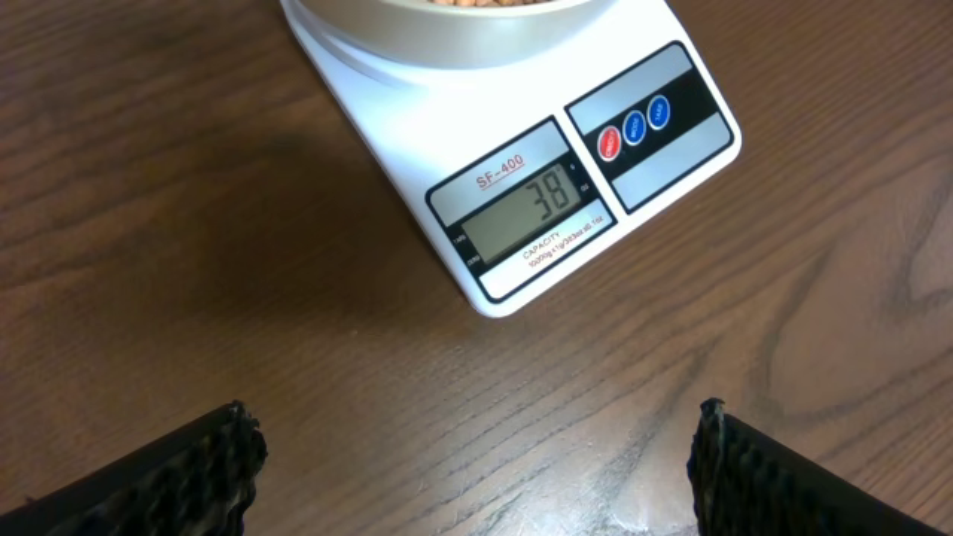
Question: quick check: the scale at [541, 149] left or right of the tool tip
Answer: right

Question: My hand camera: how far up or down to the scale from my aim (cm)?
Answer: 2.7 cm up

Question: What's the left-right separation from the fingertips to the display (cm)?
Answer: 2.2 cm to the right

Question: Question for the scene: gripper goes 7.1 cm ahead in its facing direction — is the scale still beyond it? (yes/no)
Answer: yes

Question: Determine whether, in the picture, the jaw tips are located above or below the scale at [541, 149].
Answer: below

